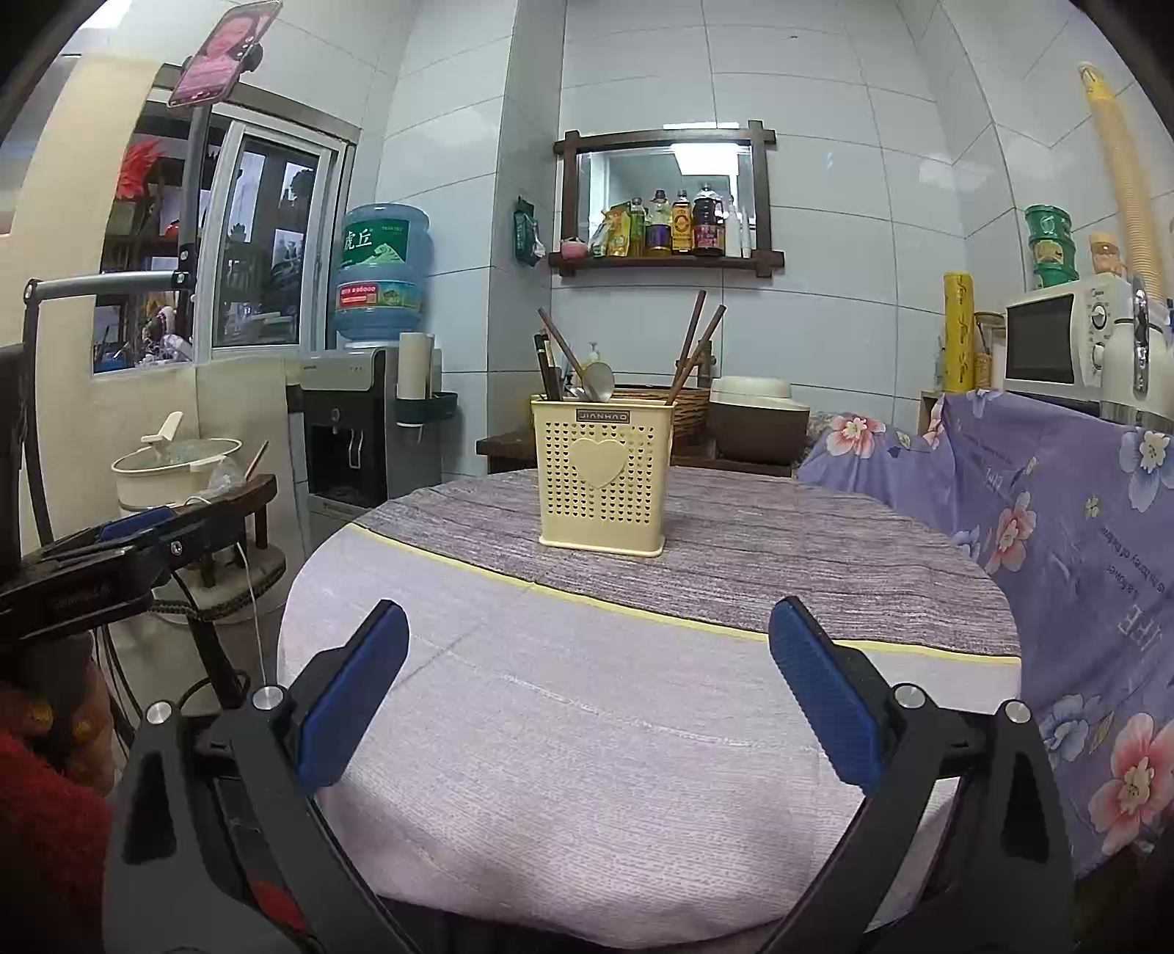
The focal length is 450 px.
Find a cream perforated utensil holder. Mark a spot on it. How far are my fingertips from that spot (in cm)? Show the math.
Where the fingertips would meet: at (592, 597), depth ≈ 12.9 cm
Cream perforated utensil holder: at (601, 455), depth ≈ 44.0 cm
Ahead = object depth − fingertip depth = 44.0 − 12.9 = 31.1 cm
Right of the fingertips ≈ 1.2 cm
Down from the fingertips ≈ -5.4 cm
Total distance = √(ahead² + right² + down²) = √(31.1² + 1.2² + (-5.4)²) = 31.6 cm
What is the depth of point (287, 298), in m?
1.057
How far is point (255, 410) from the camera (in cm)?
95.6
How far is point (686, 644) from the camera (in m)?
0.301
